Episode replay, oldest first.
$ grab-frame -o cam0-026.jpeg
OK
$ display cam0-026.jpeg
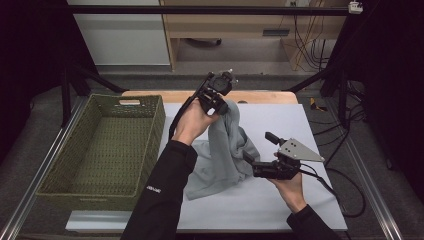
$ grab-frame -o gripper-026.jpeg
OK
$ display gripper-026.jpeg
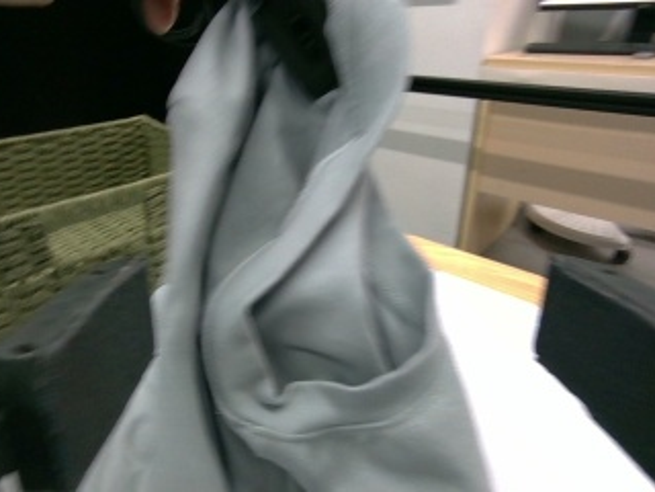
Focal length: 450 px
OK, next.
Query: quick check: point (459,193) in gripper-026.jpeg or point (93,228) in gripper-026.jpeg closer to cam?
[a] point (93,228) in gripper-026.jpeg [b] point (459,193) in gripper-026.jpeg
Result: a
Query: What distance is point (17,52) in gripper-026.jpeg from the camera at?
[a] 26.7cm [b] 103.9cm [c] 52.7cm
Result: b
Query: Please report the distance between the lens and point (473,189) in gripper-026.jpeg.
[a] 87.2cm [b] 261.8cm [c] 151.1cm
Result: c
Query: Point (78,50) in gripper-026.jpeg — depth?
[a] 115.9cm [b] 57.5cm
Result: a
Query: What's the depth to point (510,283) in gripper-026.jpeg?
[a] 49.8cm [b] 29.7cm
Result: a
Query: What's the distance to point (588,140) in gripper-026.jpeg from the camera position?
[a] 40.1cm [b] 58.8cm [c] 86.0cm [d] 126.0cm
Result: d
